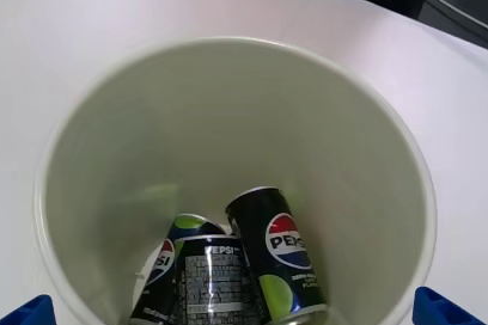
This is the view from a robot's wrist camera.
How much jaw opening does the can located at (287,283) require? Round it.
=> ~4 cm
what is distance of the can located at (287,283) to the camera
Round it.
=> ~33 cm
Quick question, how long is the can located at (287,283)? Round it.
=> ~11 cm
